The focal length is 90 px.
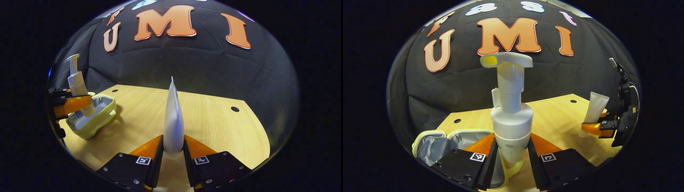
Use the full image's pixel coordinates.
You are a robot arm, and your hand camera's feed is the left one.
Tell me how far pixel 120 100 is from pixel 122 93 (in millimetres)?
94

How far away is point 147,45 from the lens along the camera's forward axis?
0.39 m

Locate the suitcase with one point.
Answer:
[92,121]

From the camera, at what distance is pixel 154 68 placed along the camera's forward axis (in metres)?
0.48

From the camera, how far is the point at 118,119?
1.024ft

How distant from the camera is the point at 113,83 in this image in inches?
26.71

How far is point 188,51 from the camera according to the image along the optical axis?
353 millimetres

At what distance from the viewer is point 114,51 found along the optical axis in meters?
0.45

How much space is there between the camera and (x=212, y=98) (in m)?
0.47

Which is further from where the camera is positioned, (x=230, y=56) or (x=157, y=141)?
(x=230, y=56)

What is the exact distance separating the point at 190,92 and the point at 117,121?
44.1 cm

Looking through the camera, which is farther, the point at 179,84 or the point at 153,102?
the point at 179,84

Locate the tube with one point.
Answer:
[173,120]

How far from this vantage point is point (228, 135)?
0.23 m

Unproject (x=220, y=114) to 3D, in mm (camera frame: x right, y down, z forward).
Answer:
(226, 81, 344)

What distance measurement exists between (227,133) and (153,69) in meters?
0.52

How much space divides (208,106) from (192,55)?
0.30 m

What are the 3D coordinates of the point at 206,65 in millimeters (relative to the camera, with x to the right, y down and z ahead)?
(179, -188, 380)

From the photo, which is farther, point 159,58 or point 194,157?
point 159,58
